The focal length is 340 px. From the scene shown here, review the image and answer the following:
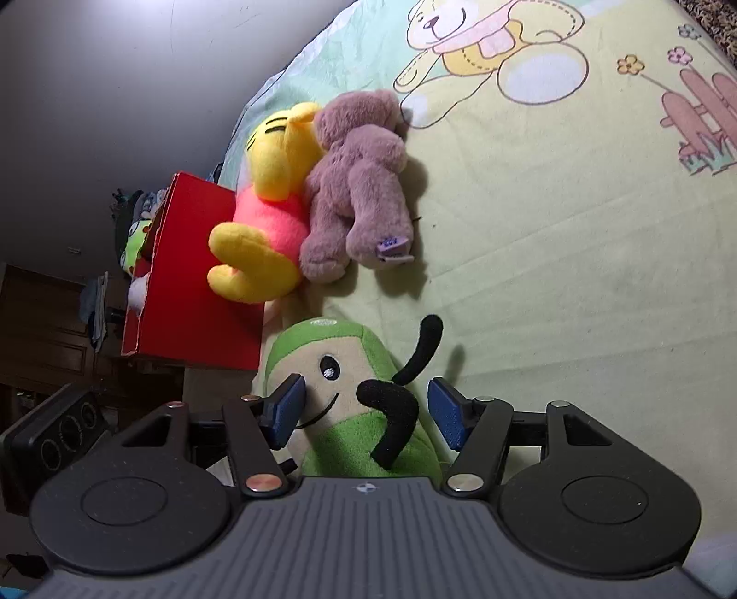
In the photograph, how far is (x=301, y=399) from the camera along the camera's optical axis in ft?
0.404

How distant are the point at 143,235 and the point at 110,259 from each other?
1362mm

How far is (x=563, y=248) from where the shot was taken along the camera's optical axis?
0.146 meters

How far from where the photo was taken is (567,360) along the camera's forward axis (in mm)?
135

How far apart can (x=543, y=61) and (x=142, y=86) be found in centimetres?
83.8

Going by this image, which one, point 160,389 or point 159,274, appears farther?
point 160,389

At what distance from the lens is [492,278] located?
17.4 cm

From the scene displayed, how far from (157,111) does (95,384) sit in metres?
2.315

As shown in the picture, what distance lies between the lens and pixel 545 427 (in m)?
0.077

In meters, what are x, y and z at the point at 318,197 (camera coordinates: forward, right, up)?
(0.261, -0.039, 0.079)

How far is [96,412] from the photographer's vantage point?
168 millimetres

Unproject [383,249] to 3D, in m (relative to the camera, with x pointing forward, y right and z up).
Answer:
(0.198, 0.009, 0.028)

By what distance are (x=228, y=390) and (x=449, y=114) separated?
37.8cm

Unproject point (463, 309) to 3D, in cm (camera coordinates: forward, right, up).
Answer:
(18.3, 5.2, -0.6)

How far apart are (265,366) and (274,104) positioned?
441 millimetres

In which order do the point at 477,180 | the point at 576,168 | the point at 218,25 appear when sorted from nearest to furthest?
the point at 576,168, the point at 477,180, the point at 218,25

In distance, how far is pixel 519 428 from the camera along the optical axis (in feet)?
0.274

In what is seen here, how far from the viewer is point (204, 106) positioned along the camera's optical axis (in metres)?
0.668

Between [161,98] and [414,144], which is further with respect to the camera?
[161,98]

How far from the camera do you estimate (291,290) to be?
279mm

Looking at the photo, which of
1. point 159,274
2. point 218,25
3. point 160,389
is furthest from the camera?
point 160,389

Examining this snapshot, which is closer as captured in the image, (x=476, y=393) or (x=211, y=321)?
(x=476, y=393)

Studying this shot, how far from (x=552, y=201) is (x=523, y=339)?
7.2 centimetres
